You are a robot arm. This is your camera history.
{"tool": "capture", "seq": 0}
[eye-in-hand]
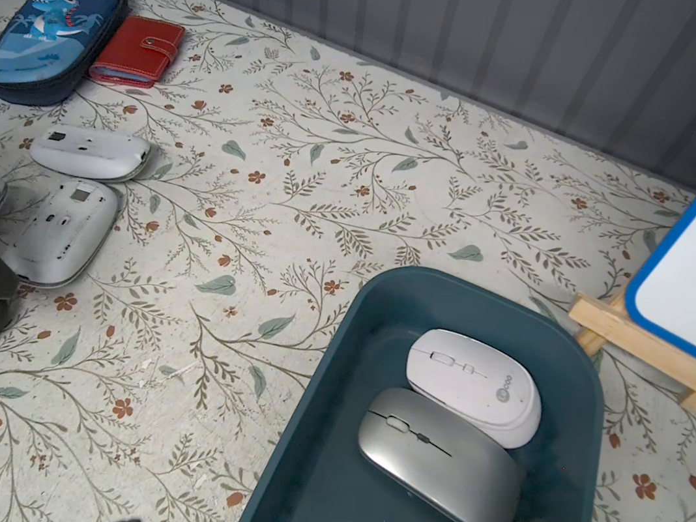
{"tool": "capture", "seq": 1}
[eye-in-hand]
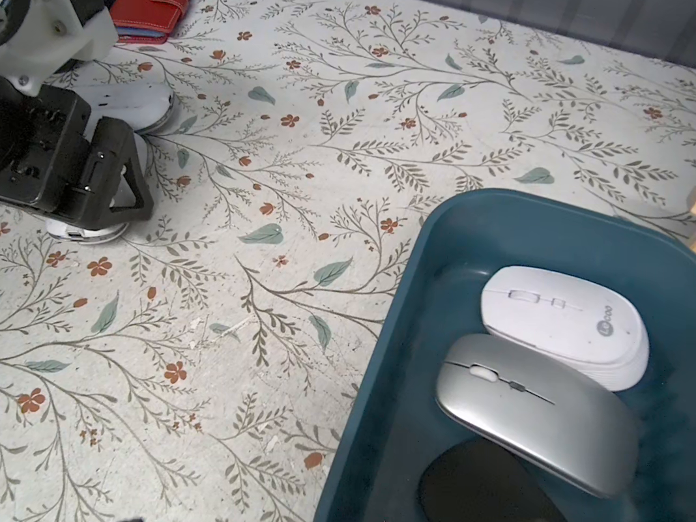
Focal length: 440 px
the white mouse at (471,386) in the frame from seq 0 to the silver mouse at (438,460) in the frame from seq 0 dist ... 5.3 cm
